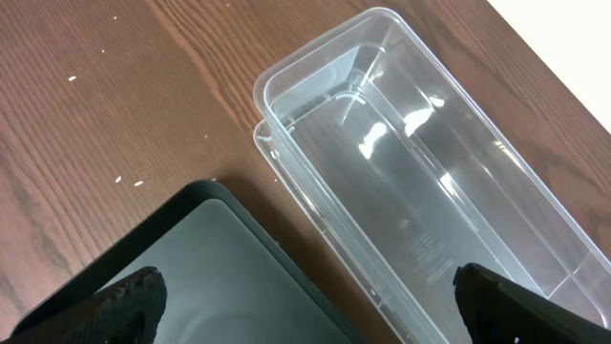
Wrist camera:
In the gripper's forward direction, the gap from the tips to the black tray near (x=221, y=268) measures 14 cm.
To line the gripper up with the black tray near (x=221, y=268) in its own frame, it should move 8 cm to the left and 12 cm down.
